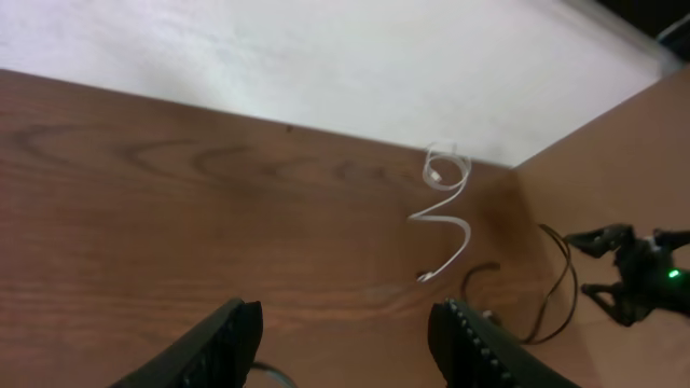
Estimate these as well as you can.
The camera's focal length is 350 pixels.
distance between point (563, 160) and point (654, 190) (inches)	8
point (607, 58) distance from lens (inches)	25
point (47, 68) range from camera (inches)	18
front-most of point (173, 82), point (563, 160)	point (173, 82)
